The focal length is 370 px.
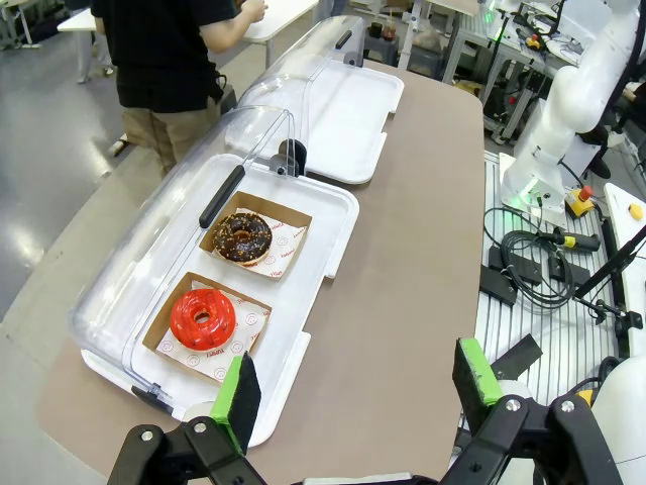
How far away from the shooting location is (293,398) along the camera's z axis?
46.7 centimetres

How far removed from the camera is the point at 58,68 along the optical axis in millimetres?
2446

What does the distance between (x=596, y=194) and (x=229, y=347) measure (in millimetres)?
2869

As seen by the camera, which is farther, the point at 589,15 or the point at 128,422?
the point at 589,15

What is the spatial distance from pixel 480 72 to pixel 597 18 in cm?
111.3

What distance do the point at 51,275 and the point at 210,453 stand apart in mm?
1875

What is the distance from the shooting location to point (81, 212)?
164.5 cm

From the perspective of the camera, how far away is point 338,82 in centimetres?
89.4

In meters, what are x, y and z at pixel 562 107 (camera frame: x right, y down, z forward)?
(0.578, -0.338, 0.704)

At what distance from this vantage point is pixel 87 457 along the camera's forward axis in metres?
0.373

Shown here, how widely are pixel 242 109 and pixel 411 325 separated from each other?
1.403 ft

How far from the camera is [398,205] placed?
685 millimetres

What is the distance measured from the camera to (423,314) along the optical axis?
1.842 ft

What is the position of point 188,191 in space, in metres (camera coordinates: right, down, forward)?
(-0.168, -0.070, 0.432)

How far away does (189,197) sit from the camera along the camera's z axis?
0.428 metres

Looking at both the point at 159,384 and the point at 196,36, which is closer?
the point at 159,384

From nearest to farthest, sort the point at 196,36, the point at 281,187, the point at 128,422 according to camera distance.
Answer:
the point at 128,422 → the point at 281,187 → the point at 196,36

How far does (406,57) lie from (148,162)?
1733 mm

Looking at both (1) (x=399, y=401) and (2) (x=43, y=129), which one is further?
(2) (x=43, y=129)

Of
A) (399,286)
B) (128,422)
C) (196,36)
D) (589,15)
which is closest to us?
(128,422)

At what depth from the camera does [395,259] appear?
0.614 meters

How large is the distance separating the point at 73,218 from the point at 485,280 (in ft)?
6.238

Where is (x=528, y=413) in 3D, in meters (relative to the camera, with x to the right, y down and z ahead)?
(0.057, 0.046, 0.083)
